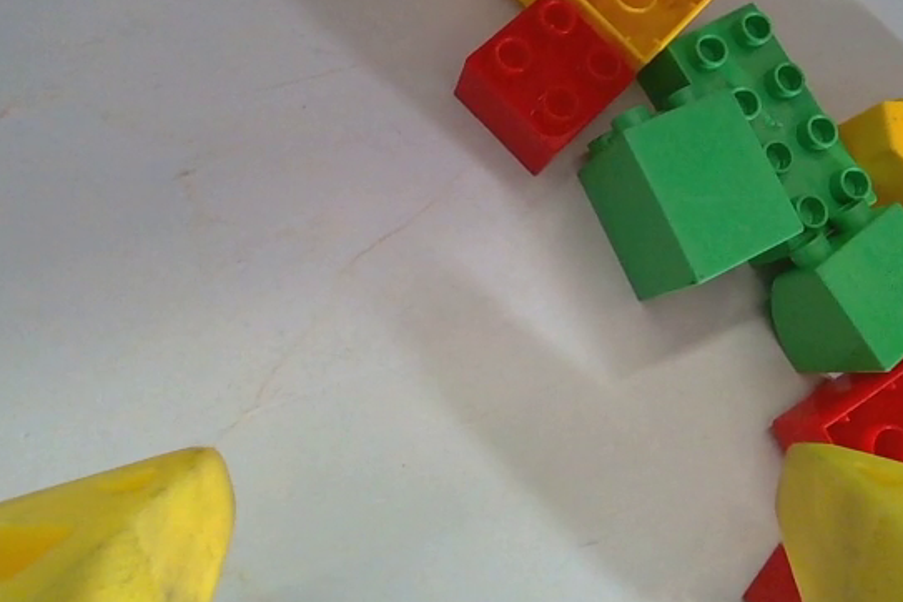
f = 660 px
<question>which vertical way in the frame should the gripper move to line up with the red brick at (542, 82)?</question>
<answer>up</answer>
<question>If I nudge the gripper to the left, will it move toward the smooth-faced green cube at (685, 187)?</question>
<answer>no</answer>
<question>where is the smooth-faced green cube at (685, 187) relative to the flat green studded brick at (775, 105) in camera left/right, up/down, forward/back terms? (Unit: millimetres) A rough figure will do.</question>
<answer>left: 31mm, then down: 23mm, then back: 24mm</answer>
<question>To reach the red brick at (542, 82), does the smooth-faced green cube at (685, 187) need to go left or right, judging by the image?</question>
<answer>left</answer>
